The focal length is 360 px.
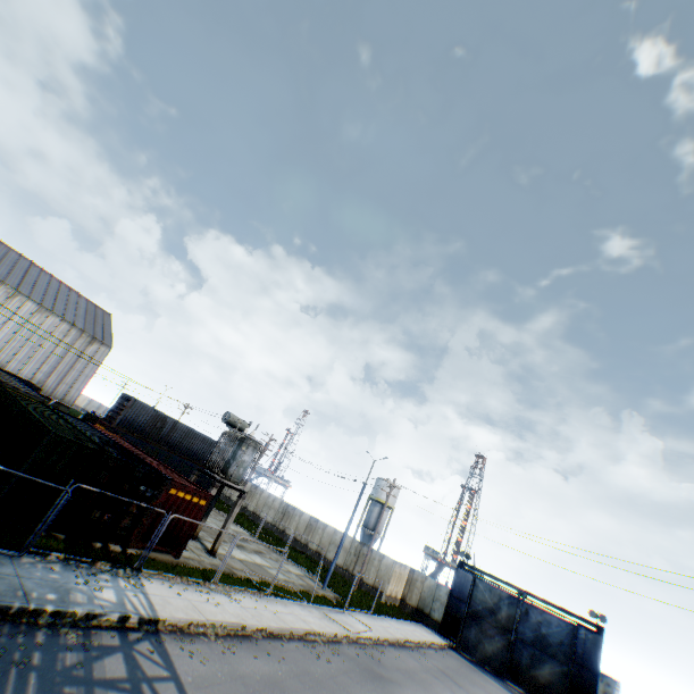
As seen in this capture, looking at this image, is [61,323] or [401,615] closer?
[401,615]

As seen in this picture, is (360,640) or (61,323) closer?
(360,640)

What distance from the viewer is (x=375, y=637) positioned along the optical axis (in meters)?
20.7

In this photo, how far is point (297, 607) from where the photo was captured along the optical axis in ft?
61.5

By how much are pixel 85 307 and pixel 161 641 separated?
60652 mm

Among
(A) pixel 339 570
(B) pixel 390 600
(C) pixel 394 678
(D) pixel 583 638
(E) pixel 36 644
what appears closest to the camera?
(E) pixel 36 644

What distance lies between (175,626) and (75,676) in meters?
4.30

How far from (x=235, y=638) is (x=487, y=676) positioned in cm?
2324

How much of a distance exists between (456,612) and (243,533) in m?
19.9

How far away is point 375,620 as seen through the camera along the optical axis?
2442 centimetres

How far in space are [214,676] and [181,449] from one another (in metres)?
29.9

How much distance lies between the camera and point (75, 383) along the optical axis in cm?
4901

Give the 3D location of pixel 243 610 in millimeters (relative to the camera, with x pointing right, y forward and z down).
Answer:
(-4218, 14734, 10732)

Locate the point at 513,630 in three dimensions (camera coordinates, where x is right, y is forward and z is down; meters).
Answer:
(13.40, 29.46, 22.95)

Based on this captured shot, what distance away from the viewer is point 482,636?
30.2m

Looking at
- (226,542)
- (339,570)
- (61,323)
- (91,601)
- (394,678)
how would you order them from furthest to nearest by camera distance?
(61,323)
(339,570)
(226,542)
(394,678)
(91,601)

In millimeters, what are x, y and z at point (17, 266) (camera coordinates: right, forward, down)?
(-45307, 49458, -10944)

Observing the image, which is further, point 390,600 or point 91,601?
point 390,600

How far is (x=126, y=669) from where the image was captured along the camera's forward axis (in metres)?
8.37

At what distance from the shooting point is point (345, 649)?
55.5ft

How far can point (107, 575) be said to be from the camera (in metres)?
11.9

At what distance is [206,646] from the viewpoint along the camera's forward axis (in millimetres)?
11042

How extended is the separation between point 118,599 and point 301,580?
17206 mm
